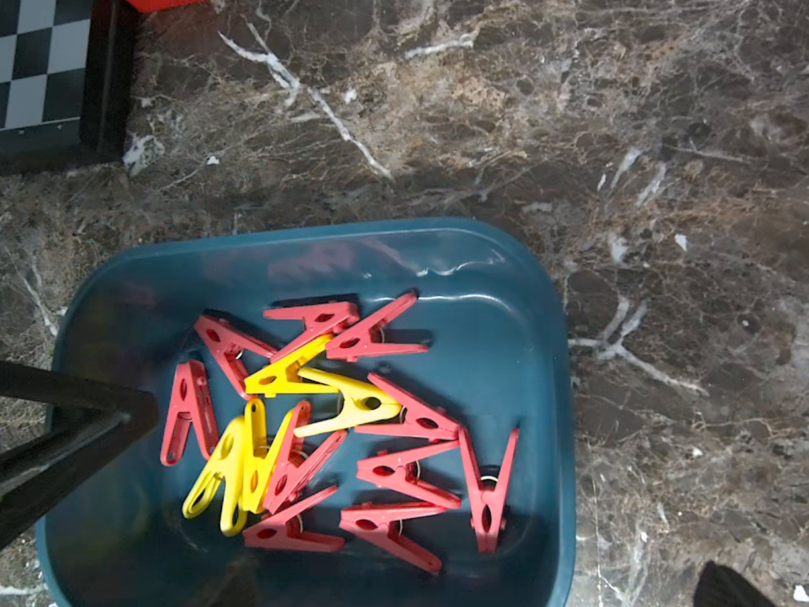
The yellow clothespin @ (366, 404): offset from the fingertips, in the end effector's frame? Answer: Left: 5.8 centimeters, down: 5.3 centimeters and forward: 13.4 centimeters
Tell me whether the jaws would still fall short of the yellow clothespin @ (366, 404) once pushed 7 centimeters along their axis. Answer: Yes
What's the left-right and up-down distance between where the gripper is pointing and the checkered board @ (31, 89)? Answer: Left: 29.4 centimeters and up: 8.8 centimeters
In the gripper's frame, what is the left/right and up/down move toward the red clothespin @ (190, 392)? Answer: Left: 16.5 centimeters and down: 5.9 centimeters
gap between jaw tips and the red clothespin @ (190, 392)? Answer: 23.2 centimeters
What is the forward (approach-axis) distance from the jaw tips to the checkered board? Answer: 26.4 centimeters
